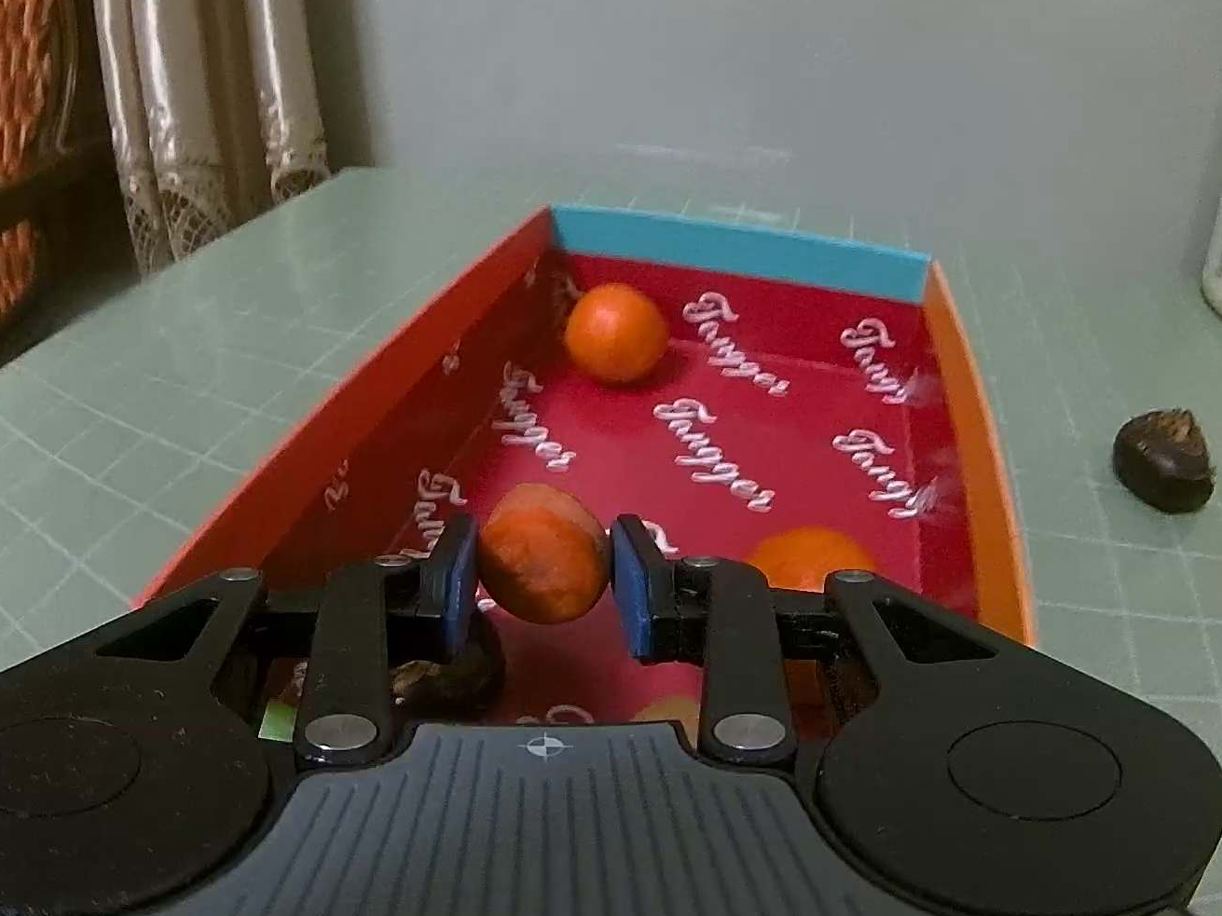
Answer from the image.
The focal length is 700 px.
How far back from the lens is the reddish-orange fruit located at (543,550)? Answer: 0.13 m
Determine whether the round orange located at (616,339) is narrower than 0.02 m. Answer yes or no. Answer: no
